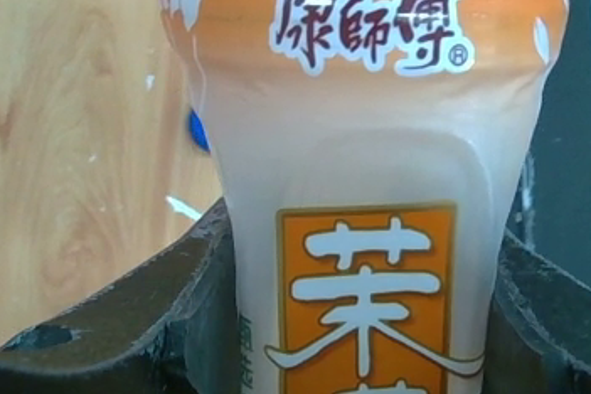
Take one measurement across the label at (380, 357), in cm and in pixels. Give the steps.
Real size ≈ 2.3 cm
Opposite edges: (272, 361), (447, 355)
Size in pixels = √((447 − 272)² + (361 − 355)²) = 175 px
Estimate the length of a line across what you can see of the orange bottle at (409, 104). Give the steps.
Real size ≈ 4.1 cm
Opposite edges: (194, 104), (537, 104)
Size in pixels = 537 − 194 = 343 px
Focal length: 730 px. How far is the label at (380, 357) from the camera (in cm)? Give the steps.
Distance from the camera = focal length × real size ÷ size in pixels = 730 × 2.3 ÷ 175 = 9.6 cm
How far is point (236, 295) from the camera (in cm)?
9.7
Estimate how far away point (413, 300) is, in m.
0.090
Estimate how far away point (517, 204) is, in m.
0.405
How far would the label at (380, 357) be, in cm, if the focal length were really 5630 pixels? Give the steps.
Distance from the camera = focal length × real size ÷ size in pixels = 5630 × 2.3 ÷ 175 = 74.0 cm
